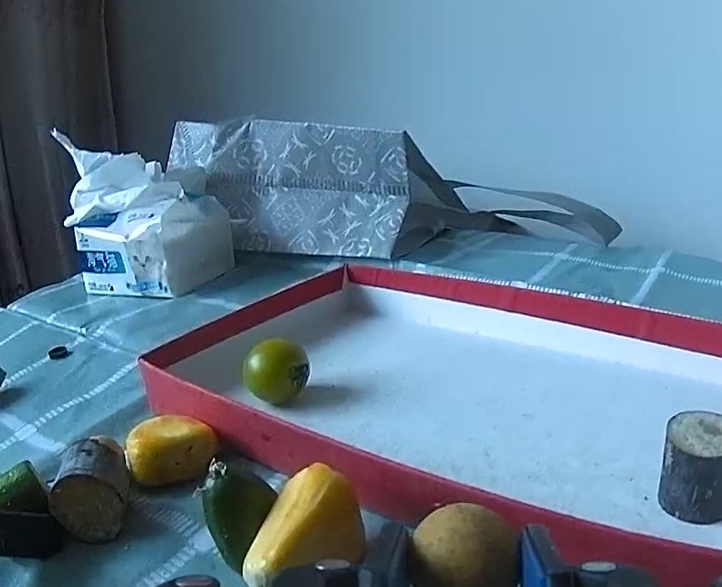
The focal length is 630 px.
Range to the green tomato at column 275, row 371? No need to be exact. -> Roughly 323 millimetres.
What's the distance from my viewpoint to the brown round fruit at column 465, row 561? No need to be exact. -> Looks like 114 millimetres.
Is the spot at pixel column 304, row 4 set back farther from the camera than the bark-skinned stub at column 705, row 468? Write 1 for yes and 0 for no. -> 1
